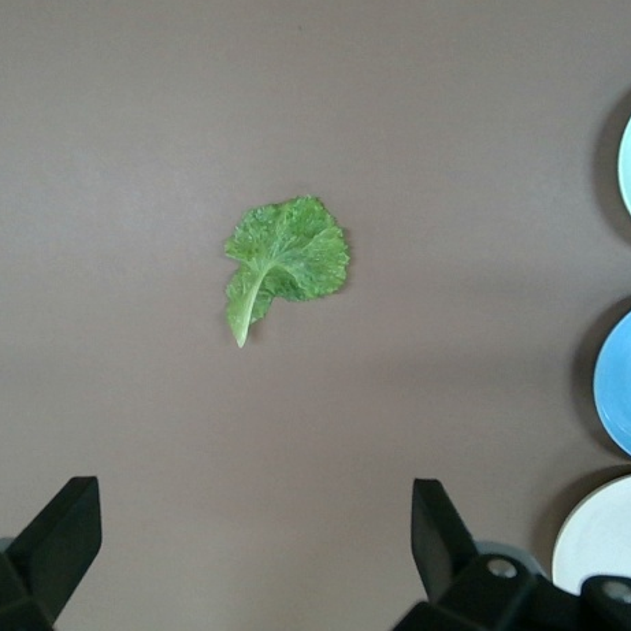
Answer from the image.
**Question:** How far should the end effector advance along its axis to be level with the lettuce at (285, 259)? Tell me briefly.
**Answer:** Looking down the gripper's axis, the fingertips are behind the lettuce at (285, 259) by 40.7 cm.

